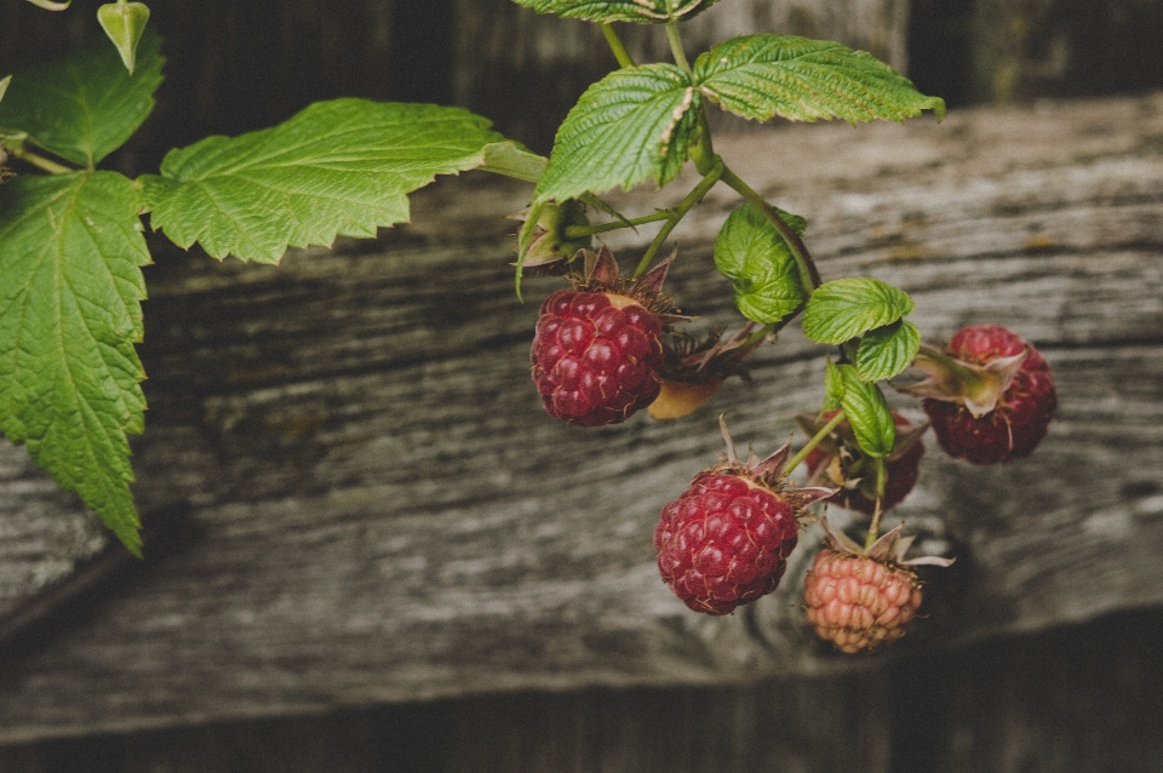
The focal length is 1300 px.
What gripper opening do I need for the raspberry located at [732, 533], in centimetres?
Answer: 1.6 cm
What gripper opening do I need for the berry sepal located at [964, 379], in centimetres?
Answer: 0.8 cm
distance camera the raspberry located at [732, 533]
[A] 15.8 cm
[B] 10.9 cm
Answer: [A] 15.8 cm
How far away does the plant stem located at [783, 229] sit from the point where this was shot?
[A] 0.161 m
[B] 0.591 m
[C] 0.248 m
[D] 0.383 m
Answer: [A] 0.161 m
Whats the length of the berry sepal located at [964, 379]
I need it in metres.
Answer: 0.015 m
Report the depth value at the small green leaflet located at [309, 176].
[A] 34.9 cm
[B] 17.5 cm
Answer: [B] 17.5 cm
